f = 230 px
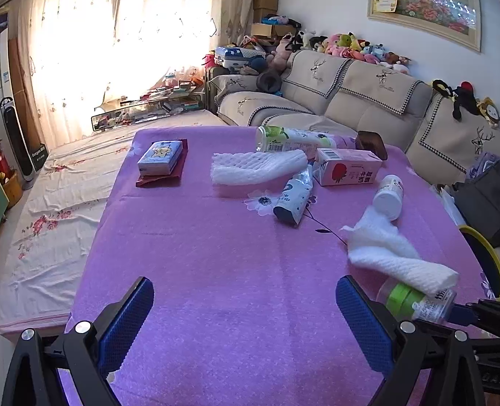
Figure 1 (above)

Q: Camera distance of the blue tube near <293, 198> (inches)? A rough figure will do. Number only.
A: 11
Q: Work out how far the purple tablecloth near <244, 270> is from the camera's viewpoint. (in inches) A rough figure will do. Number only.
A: 8
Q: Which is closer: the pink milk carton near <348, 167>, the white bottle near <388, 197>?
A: white bottle
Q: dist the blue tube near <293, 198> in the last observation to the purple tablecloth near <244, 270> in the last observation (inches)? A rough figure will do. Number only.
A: 4
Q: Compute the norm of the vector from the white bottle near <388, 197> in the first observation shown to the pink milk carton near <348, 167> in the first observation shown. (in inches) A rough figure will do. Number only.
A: 3
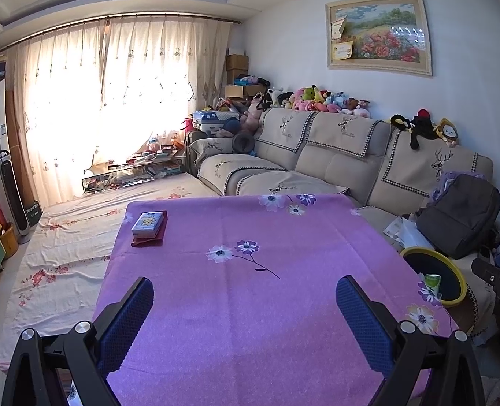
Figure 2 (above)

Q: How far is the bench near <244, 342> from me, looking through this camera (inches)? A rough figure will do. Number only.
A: 10
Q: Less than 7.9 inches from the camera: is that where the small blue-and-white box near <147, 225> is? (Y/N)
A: N
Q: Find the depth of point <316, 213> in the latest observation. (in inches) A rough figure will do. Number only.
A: 23
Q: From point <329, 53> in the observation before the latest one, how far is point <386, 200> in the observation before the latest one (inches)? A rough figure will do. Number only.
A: 76
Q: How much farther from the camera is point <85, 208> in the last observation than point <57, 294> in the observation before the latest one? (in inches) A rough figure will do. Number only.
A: 44
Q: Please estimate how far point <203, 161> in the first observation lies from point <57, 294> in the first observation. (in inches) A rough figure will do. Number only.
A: 34
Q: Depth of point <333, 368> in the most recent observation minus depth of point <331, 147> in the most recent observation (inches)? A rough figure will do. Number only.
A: -56
